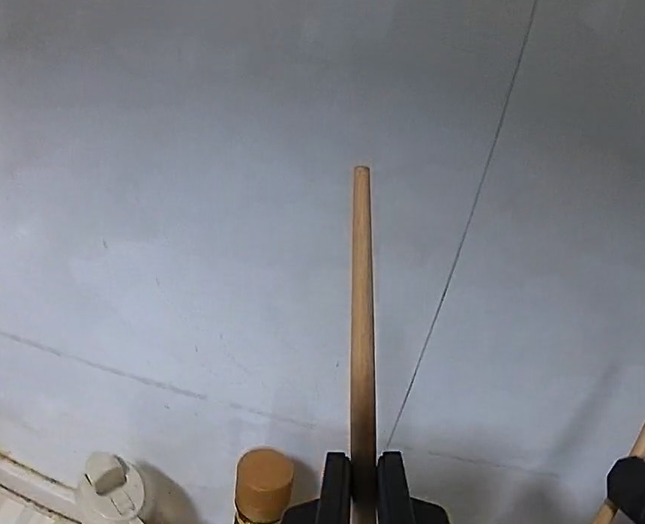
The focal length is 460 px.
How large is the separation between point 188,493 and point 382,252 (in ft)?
0.93

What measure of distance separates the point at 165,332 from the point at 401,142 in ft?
0.60

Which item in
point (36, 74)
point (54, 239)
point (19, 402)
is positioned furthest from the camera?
point (19, 402)

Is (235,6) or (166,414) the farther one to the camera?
(166,414)

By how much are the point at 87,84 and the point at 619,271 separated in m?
0.30

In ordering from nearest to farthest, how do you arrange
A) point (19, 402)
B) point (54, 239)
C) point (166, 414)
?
point (54, 239) < point (166, 414) < point (19, 402)

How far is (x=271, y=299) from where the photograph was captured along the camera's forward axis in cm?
25.6

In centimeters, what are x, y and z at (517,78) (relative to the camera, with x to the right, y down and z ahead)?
(8.4, -8.7, 18.3)

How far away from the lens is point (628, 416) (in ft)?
0.80

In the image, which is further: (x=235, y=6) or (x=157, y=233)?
(x=157, y=233)

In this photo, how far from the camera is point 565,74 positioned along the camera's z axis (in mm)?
177

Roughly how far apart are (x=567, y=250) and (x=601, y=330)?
56 mm

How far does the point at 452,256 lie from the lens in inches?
8.88

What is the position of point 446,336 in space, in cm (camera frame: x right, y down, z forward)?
(6.9, 4.1, 24.6)

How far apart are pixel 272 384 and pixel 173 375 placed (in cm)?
7.2

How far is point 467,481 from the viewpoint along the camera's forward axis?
11.45 inches

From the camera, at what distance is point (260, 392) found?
288 mm

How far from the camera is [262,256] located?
0.25m

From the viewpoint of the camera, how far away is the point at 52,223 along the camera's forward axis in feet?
0.86

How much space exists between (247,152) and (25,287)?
0.21 meters

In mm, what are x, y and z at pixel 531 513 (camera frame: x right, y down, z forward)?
(165, 194, 296)

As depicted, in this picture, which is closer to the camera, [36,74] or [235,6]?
[235,6]

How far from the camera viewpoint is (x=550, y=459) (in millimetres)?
270
